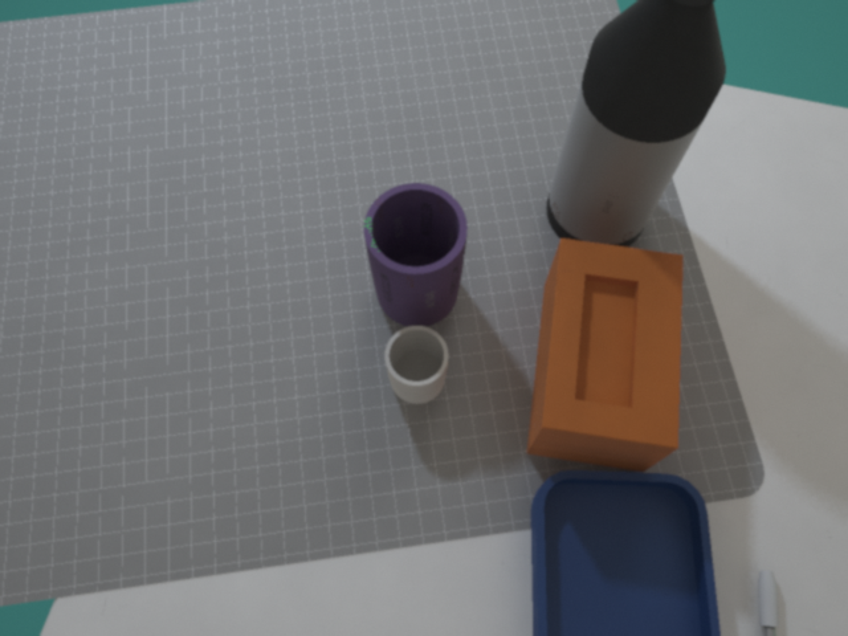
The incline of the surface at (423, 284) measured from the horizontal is 90°.
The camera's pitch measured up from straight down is 22°.
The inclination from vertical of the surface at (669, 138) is 0°.
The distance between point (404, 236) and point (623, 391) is 0.167 metres.
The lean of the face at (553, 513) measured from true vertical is 90°.
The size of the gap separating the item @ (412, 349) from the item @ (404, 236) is 0.014 metres.
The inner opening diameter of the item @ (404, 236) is 0.050 metres.
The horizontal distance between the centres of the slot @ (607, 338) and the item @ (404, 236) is 0.122 metres.
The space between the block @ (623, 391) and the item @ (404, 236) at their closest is 0.054 metres.
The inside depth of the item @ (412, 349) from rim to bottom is 0.035 metres.
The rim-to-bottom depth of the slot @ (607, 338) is 0.008 metres.
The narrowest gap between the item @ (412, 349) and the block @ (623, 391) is 0.055 metres.
